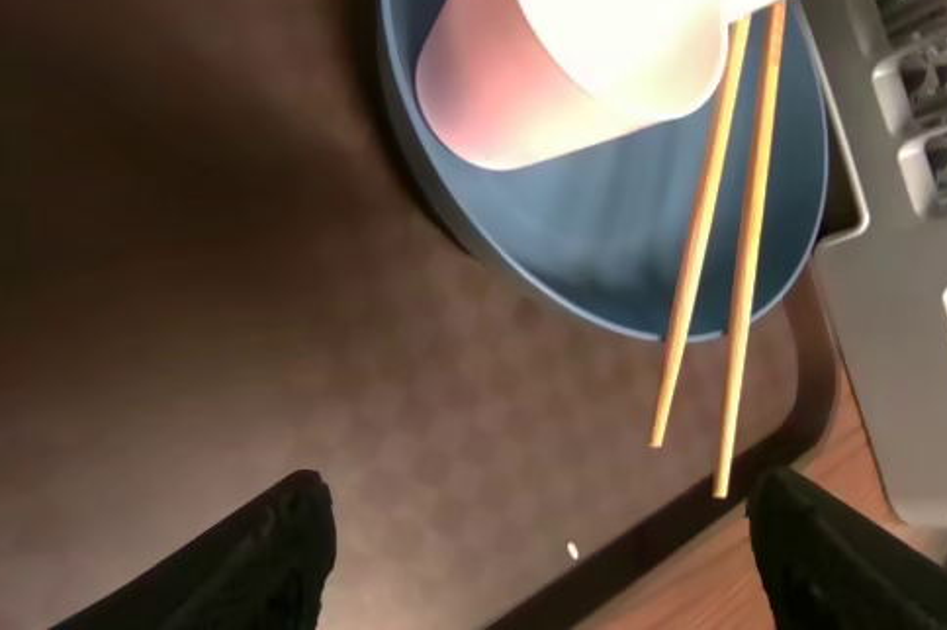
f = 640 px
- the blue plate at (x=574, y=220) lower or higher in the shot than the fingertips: higher
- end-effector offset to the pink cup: 0in to the right, 2in up and 4in forward
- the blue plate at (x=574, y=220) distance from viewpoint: 10in
